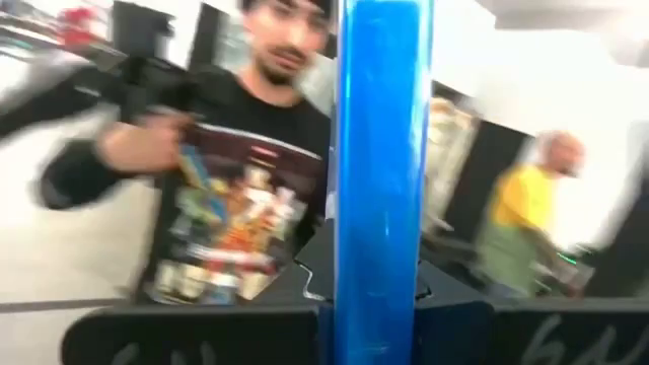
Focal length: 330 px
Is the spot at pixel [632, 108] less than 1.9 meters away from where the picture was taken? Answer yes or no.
No
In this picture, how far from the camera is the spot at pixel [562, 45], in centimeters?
About 338 centimeters
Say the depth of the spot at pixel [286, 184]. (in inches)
About 23 inches
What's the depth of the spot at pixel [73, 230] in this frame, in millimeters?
About 1715 millimeters
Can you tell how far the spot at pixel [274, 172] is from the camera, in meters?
About 0.57 meters
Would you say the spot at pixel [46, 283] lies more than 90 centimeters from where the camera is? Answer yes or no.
Yes
